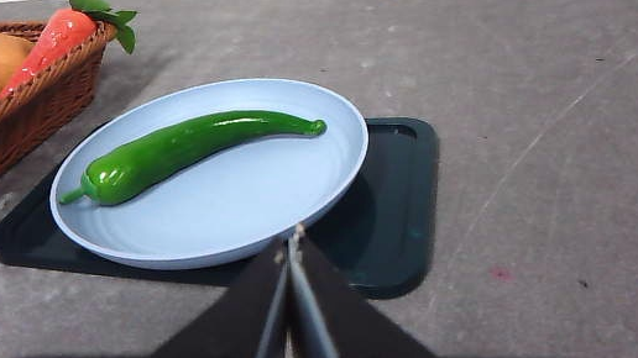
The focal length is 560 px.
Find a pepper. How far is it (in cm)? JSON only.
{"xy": [144, 162], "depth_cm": 36.0}
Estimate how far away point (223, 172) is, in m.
0.38
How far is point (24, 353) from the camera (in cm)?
27.7
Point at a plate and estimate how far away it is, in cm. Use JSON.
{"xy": [212, 215], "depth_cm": 34.1}
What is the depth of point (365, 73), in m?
0.48
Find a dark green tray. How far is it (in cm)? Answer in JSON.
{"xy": [374, 236], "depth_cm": 30.7}
